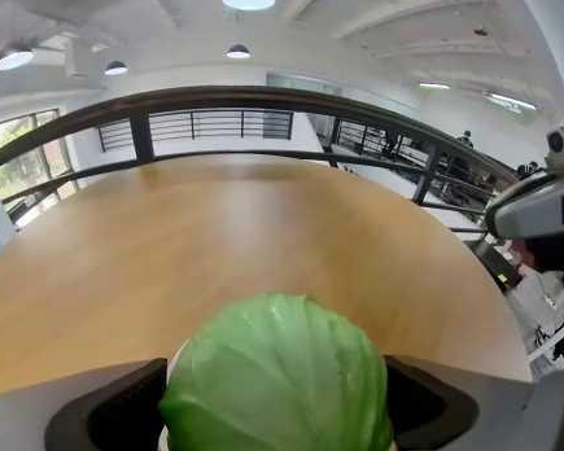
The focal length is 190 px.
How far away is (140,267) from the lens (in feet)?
0.605

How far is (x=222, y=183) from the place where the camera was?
0.404 metres

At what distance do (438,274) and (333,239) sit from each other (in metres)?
0.157

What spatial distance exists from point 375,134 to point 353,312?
19.508 ft

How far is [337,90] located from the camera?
553.4 centimetres

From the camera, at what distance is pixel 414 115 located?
6294mm

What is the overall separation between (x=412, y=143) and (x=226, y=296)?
5109 millimetres

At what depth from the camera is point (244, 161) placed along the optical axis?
0.566m

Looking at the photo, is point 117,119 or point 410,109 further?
point 410,109

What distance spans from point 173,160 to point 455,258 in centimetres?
74.4

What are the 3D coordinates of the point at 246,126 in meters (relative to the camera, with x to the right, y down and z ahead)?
(-1.010, -2.995, 5.675)

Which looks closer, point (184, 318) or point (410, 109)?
point (184, 318)

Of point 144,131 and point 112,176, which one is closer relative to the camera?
point 112,176

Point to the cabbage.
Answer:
[279,407]

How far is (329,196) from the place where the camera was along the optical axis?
394 mm

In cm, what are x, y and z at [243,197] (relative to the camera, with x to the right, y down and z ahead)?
(-6.9, -5.1, 35.0)

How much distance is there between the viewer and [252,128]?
5.643 meters

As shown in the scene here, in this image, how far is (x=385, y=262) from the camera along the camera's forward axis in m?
0.233
